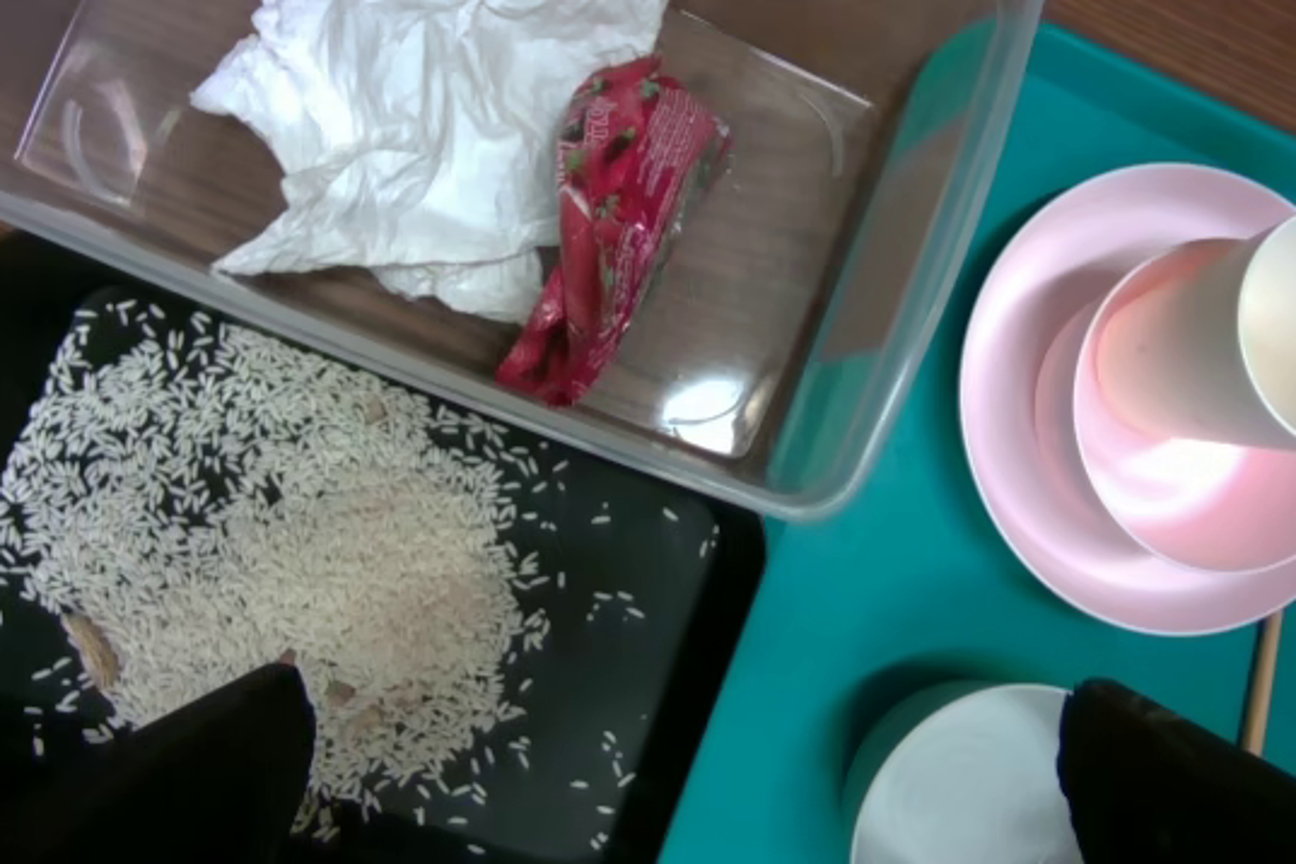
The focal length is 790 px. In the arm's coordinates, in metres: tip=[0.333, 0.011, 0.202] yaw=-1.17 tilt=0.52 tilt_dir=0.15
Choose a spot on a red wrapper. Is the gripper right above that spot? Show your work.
Red wrapper: at (643, 138)
Spot straight below the gripper: (612, 543)
Error right in the image ≈ 0.007 m
Error up in the image ≈ 0.138 m
Image right, in the arm's axes = (cos(yaw), sin(yaw)) = (cos(-1.17), sin(-1.17)) = (0.390, -0.921)
Image up, in the arm's axes = (-sin(yaw), cos(yaw)) = (0.921, 0.390)
Move = error right × image right + error up × image up = 0.007 × (0.390, -0.921) + 0.138 × (0.921, 0.390) = (0.130, 0.047) m
New position = tip + move = (0.333, 0.011) + (0.130, 0.047) = (0.463, 0.058) m
Distance to move = √(0.130² + 0.047²) = 0.138 m
Lined up (within 0.02 m)? 0.138 ≥ 0.02, so no
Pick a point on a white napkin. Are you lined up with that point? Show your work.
White napkin: at (401, 92)
Spot straight below the gripper: (612, 543)
Error right in the image ≈ -0.074 m
Error up in the image ≈ 0.154 m
Image right, in the arm's axes = (cos(yaw), sin(yaw)) = (cos(-1.17), sin(-1.17)) = (0.390, -0.921)
Image up, in the arm's axes = (-sin(yaw), cos(yaw)) = (0.921, 0.390)
Move = error right × image right + error up × image up = -0.074 × (0.390, -0.921) + 0.154 × (0.921, 0.390) = (0.113, 0.128) m
New position = tip + move = (0.333, 0.011) + (0.113, 0.128) = (0.446, 0.139) m
Distance to move = √(0.113² + 0.128²) = 0.171 m
Lined up (within 0.02 m)? 0.171 ≥ 0.02, so no
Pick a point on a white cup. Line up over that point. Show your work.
White cup: at (1285, 353)
Spot straight below the gripper: (612, 543)
Error right in the image ≈ 0.223 m
Error up in the image ≈ 0.070 m
Image right, in the arm's axes = (cos(yaw), sin(yaw)) = (cos(-1.17), sin(-1.17)) = (0.390, -0.921)
Image up, in the arm's axes = (-sin(yaw), cos(yaw)) = (0.921, 0.390)
Move = error right × image right + error up × image up = 0.223 × (0.390, -0.921) + 0.070 × (0.921, 0.390) = (0.151, -0.178) m
New position = tip + move = (0.333, 0.011) + (0.151, -0.178) = (0.484, -0.167) m
Distance to move = √(0.151² + (-0.178)²) = 0.233 m
Lined up already (within 0.02 m)? 0.233 ≥ 0.02, so no
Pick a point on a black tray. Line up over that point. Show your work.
Black tray: at (626, 679)
Spot straight below the gripper: (612, 543)
Error right in the image ≈ 0.006 m
Error up in the image ≈ -0.052 m
Image right, in the arm's axes = (cos(yaw), sin(yaw)) = (cos(-1.17), sin(-1.17)) = (0.390, -0.921)
Image up, in the arm's axes = (-sin(yaw), cos(yaw)) = (0.921, 0.390)
Move = error right × image right + error up × image up = 0.006 × (0.390, -0.921) + (-0.052) × (0.921, 0.390) = (-0.046, -0.026) m
New position = tip + move = (0.333, 0.011) + (-0.046, -0.026) = (0.287, -0.015) m
Distance to move = √((-0.046)² + (-0.026)²) = 0.053 m
Lined up already (within 0.02 m)? 0.053 ≥ 0.02, so no
